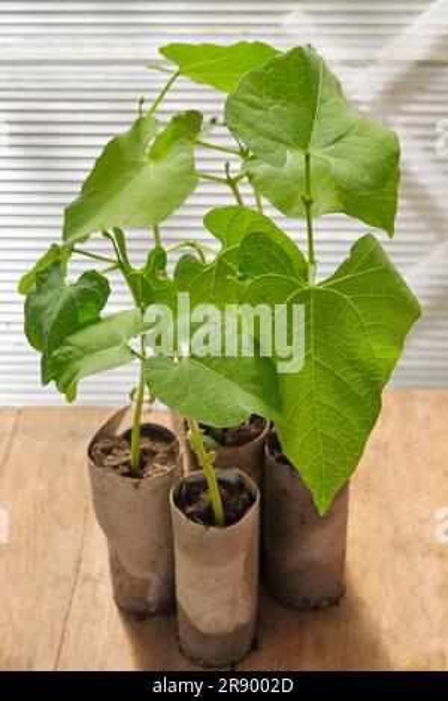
| depth at the young plant @ (136, 203) | 70.5 cm. |
| the green leaf @ (333, 354) length | 11.8 cm. |
| the seedling pot @ (136, 528) depth (from camera) | 79.9 cm. |
| the plant stem @ (138, 421) width (real) | 0.4 cm. |
| the young plant @ (136, 203) vs the seedling pot @ (136, 528) bigger | The young plant. |
